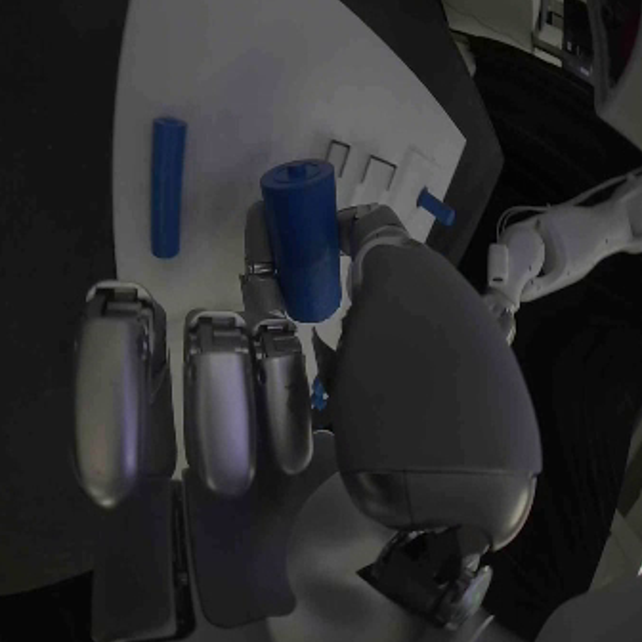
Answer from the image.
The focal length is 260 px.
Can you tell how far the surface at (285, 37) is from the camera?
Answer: The distance from the camera to the surface at (285, 37) is 0.102 meters.
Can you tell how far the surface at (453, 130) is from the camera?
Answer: The distance from the camera to the surface at (453, 130) is 0.266 meters.
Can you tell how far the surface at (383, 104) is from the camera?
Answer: The distance from the camera to the surface at (383, 104) is 0.170 meters.
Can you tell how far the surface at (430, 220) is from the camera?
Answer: The distance from the camera to the surface at (430, 220) is 0.339 meters.
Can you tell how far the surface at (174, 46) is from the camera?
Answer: The distance from the camera to the surface at (174, 46) is 0.073 meters.
